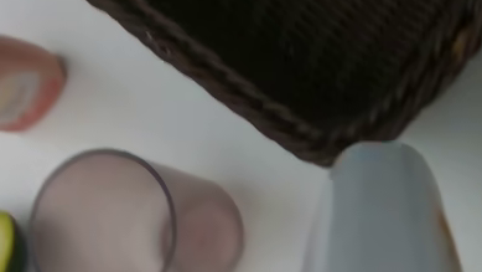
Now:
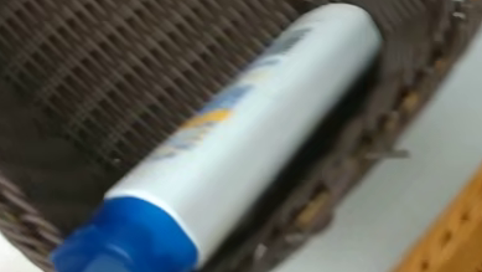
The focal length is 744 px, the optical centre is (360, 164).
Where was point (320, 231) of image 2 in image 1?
[472, 56]
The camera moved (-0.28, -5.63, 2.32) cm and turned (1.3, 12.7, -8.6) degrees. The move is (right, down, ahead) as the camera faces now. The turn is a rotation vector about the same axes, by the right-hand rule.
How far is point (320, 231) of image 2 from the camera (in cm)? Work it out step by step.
Match in image 1: (472, 56)
Lens distortion: small
With the camera's turn undone = (472, 56) rotated by (-1.3, -12.7, 8.6) degrees = (320, 80)
Parallax in y = 80 − 231 = -151 px
Pixels from centre = 80 − 164 = -84 px
Depth = (focal length × move down − pixels from centre × move ahead) ÷ parallax = (744 × (-5.63) − (-84) × 2.32) ÷ (-151) = (-4188.72 − (-194.88)) ÷ (-151) = -3993.84 ÷ (-151) = 26.4 cm
